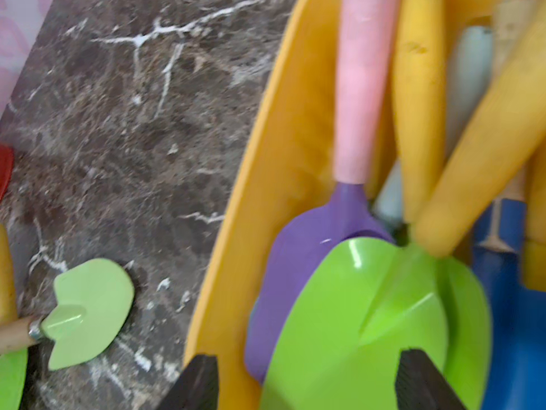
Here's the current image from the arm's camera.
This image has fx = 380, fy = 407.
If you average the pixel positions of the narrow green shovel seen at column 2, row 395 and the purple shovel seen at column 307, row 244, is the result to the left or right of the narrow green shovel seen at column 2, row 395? Right.
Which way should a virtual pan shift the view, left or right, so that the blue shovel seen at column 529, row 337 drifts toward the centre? Right.
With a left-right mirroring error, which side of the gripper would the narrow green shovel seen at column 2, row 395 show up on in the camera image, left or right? Right.
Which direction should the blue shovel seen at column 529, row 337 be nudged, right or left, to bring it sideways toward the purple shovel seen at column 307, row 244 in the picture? Left.
